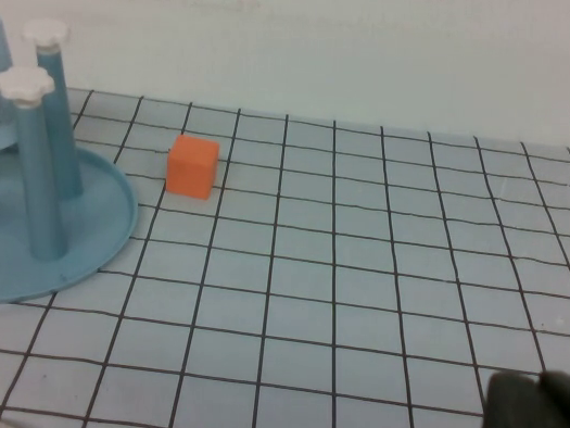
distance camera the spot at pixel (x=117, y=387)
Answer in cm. 36.8 cm
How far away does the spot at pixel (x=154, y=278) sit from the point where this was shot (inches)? 17.2 in
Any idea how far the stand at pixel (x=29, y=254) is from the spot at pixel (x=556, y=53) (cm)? 46.3 cm
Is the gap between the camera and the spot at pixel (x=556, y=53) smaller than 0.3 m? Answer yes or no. no
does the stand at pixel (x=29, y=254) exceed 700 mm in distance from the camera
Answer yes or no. no
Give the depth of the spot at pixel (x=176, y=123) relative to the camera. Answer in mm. 585 mm
